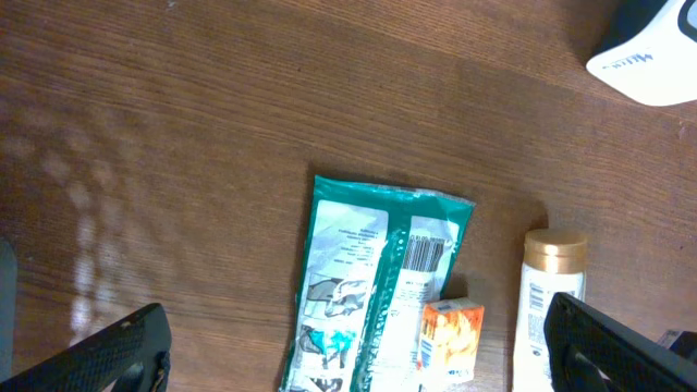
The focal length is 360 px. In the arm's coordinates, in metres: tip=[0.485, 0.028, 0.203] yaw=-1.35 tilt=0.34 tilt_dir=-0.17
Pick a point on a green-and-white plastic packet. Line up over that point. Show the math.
Green-and-white plastic packet: pixel (386, 234)
Where the gripper would land: (316, 204)
Offset right in the picture ≈ 0.058 m
Offset up in the picture ≈ -0.026 m
Picture right, in the arm's axes = (cos(yaw), sin(yaw)) = (cos(-1.35), sin(-1.35)) = (0.219, -0.976)
Picture up, in the arm's axes = (-sin(yaw), cos(yaw)) = (0.976, 0.219)
Move = offset right × picture right + offset up × picture up = 0.058 × (0.219, -0.976) + (-0.026) × (0.976, 0.219) = (-0.013, -0.062) m
Target = tip + move = (0.485, 0.028) + (-0.013, -0.062) = (0.472, -0.034) m
Length of the move = √((-0.013)² + (-0.062)²) = 0.063 m
Already lined up (within 0.02 m)? 0.063 ≥ 0.02, so no
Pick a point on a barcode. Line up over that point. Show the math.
Barcode: pixel (425, 248)
Where the gripper would land: (316, 204)
Offset right in the picture ≈ 0.093 m
Offset up in the picture ≈ -0.040 m
Picture right, in the arm's axes = (cos(yaw), sin(yaw)) = (cos(-1.35), sin(-1.35)) = (0.219, -0.976)
Picture up, in the arm's axes = (-sin(yaw), cos(yaw)) = (0.976, 0.219)
Move = offset right × picture right + offset up × picture up = 0.093 × (0.219, -0.976) + (-0.040) × (0.976, 0.219) = (-0.019, -0.100) m
Target = tip + move = (0.485, 0.028) + (-0.019, -0.100) = (0.466, -0.072) m
Length of the move = √((-0.019)² + (-0.100)²) = 0.102 m
Already lined up (within 0.02 m)? 0.102 ≥ 0.02, so no
